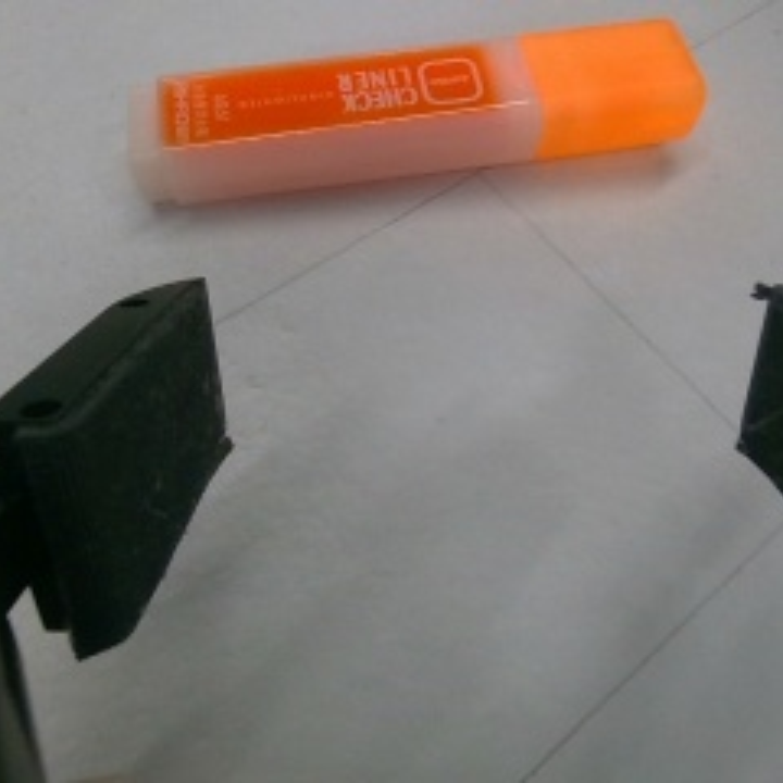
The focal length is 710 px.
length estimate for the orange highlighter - 11.3 cm
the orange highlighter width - 2.4 cm
